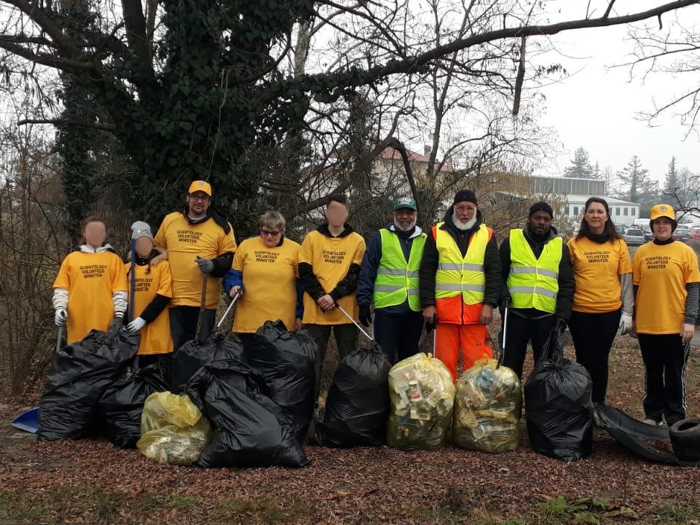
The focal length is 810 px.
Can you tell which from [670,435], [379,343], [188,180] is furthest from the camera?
[188,180]

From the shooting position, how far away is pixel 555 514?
4.01m

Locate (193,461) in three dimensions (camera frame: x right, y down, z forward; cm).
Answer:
(-93, 120, 490)

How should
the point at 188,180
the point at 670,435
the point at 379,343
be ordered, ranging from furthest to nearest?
1. the point at 188,180
2. the point at 379,343
3. the point at 670,435

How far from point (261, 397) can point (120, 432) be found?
106 centimetres

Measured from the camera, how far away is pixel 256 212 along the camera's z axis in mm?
9134

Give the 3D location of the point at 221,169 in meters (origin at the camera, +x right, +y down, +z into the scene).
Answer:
(-1.30, -0.95, 8.35)

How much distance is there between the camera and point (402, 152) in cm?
1081

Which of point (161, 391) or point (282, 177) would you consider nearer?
point (161, 391)

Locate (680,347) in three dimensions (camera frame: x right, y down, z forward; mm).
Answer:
(2435, 629, 5791)

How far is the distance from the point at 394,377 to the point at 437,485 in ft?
2.99

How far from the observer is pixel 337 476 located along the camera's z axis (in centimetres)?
466

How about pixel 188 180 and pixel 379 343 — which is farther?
pixel 188 180

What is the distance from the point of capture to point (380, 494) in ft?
14.2

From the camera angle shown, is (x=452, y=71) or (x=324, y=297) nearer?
(x=324, y=297)

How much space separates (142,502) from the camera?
421 centimetres

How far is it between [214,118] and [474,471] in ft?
15.8

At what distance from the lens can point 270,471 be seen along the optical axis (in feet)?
15.5

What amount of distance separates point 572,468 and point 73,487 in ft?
9.44

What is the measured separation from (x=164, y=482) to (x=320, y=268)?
6.71ft

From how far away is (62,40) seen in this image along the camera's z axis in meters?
8.13

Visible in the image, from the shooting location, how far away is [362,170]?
10.4 m

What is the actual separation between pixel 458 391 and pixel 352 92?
465 centimetres
